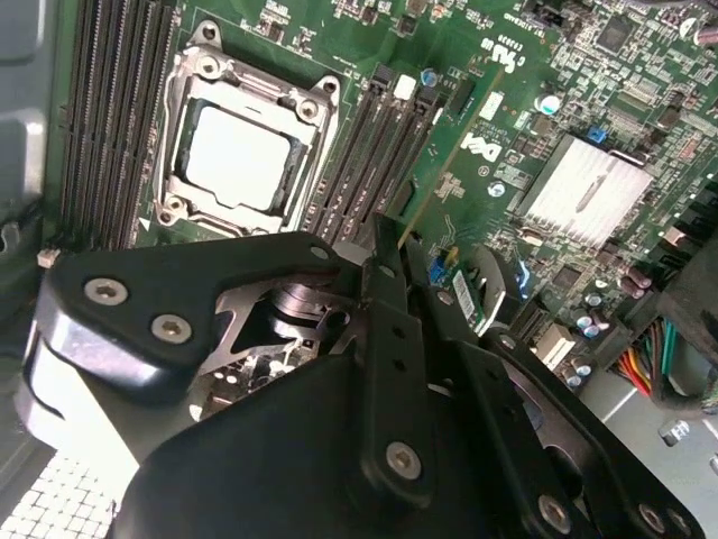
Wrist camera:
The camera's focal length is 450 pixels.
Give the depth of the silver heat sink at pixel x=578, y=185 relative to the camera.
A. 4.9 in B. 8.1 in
B.
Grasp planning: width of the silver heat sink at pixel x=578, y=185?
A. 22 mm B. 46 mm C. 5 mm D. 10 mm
B.
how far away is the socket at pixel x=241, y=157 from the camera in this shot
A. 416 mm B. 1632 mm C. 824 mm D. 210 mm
D.
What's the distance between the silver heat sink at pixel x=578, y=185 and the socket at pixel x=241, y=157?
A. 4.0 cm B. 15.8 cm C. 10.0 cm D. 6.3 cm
B.
